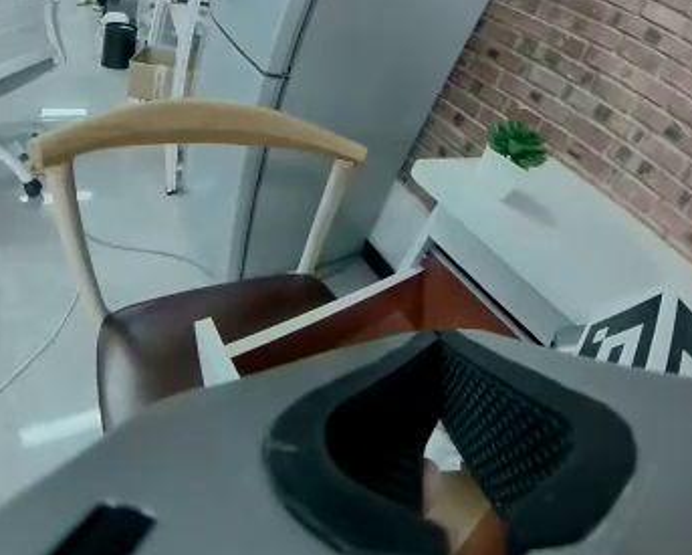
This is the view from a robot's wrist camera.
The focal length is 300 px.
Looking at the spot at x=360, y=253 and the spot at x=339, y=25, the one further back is the spot at x=360, y=253.
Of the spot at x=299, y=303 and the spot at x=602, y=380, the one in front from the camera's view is the spot at x=602, y=380.
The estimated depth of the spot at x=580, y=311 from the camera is 21 centimeters.
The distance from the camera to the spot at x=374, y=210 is 108 centimeters.
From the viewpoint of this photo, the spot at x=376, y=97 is 66 centimeters away.
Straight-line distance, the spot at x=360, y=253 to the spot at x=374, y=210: 23 centimeters.
